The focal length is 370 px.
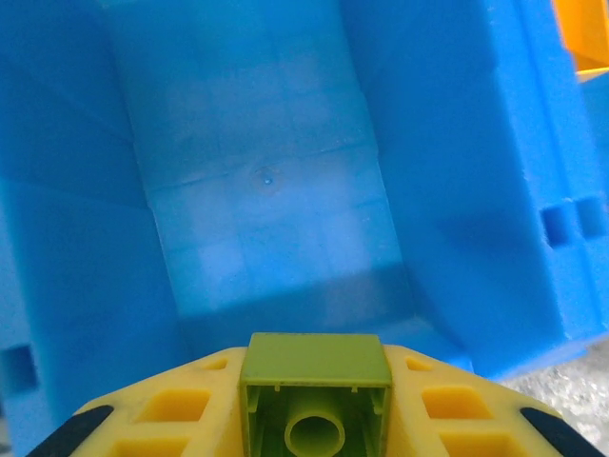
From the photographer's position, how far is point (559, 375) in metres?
0.218

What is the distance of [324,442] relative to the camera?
0.286 ft

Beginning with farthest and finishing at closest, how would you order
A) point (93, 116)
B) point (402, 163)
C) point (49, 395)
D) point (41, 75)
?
point (402, 163) → point (93, 116) → point (41, 75) → point (49, 395)

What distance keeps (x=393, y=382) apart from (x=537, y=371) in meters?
0.194

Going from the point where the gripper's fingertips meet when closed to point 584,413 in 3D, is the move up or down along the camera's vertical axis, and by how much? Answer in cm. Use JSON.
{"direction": "down", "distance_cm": 7.4}

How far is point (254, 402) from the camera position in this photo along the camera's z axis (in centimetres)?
7.9

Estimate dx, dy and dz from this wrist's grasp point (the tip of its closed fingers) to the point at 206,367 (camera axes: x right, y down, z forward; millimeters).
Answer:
(-23, -6, -15)

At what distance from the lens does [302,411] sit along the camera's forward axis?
82 mm

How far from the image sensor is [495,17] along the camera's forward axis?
10.0cm

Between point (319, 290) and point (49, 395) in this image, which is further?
point (319, 290)

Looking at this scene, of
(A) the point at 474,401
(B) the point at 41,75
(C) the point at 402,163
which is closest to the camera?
(A) the point at 474,401

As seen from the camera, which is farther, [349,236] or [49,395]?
[349,236]

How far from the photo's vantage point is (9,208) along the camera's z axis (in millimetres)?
89

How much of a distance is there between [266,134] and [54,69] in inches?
3.87

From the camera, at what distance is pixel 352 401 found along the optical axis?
0.086 m

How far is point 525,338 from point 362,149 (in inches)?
4.91

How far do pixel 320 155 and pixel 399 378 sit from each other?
0.148 metres

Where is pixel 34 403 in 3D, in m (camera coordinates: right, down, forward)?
(-0.064, 0.041, 0.086)

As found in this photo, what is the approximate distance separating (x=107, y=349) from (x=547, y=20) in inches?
6.30

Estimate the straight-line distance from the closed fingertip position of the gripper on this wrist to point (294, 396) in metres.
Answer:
0.010

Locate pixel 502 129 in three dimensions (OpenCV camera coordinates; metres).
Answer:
(0.055, -0.028, 0.105)

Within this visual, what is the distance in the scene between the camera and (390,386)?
0.234 feet

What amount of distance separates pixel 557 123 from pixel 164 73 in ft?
0.596

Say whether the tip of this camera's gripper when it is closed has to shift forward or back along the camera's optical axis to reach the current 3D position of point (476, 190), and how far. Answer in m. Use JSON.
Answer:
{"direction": "forward", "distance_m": 0.031}

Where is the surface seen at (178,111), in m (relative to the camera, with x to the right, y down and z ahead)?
(-0.069, -0.062, 0.197)

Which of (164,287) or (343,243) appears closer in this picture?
(164,287)

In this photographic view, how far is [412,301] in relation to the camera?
0.204 metres
